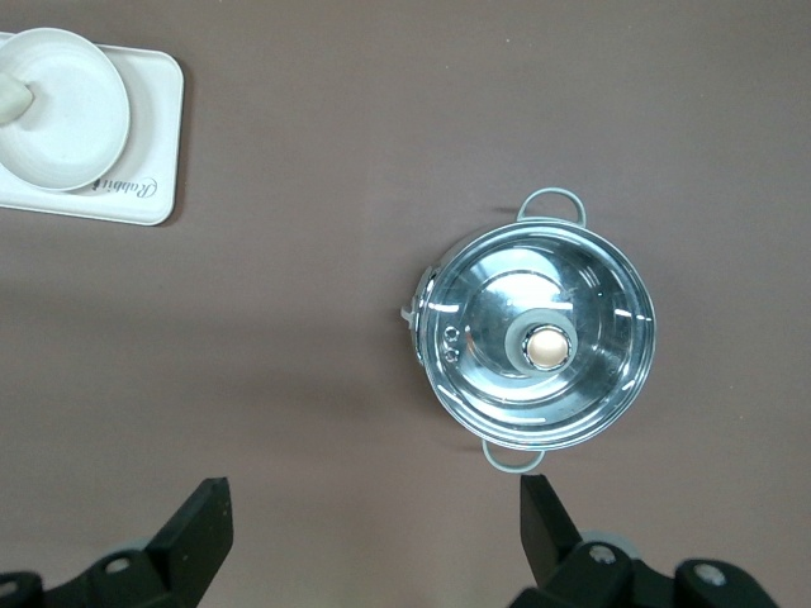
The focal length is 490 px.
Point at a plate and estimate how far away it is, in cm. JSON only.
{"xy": [66, 142], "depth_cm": 64.1}
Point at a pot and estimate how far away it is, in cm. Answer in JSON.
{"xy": [530, 319], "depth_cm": 46.8}
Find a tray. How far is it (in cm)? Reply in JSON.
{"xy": [136, 190], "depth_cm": 64.3}
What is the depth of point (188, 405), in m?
0.67
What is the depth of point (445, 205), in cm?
62.8
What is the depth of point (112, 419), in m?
0.68
